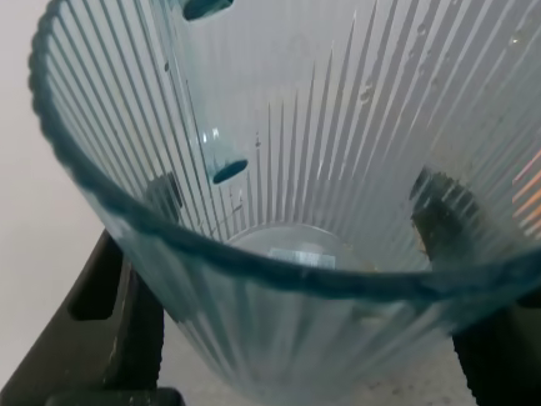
Estimate the real-world distance between the spot at pixel [35, 209] and the spot at pixel [34, 166]. (in centimetres) Answer in JSON.
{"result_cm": 3.3}

How far does the spot at pixel [8, 237] lie from the point of view of this shot? (in centimetres) Answer in JSON.
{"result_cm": 30.6}

What's the depth of the spot at pixel [24, 196] in this frame? (in centimetres) Answer in JSON.
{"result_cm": 31.0}

How far apart, point to point, are the spot at pixel [24, 196] and the spot at pixel [8, 237]? (in centimetres) Answer in JSON.
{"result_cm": 3.4}

Compute the depth of the spot at pixel [9, 93] in camera coordinates. (in centimetres) Answer in JSON.
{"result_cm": 31.3}

what depth is the spot at pixel [4, 40] at
(in centimetres) Answer in JSON.
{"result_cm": 32.2}

What's the distance to the spot at pixel [10, 113] from the camera position? (in centimetres) Answer in JSON.
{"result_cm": 31.1}

